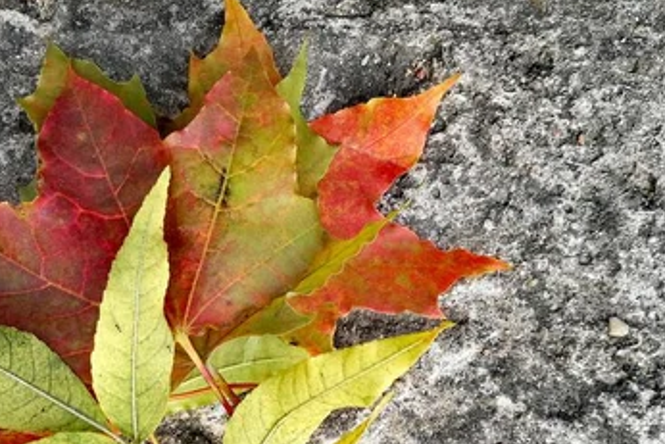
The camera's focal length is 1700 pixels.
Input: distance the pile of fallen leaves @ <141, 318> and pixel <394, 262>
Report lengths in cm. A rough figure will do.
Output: 11
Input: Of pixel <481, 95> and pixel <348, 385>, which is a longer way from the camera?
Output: pixel <481, 95>
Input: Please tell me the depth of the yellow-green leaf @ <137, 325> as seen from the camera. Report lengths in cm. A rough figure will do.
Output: 48
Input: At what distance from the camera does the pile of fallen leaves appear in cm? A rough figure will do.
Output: 48
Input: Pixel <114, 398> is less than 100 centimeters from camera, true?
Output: yes
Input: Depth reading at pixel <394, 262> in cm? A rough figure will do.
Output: 55
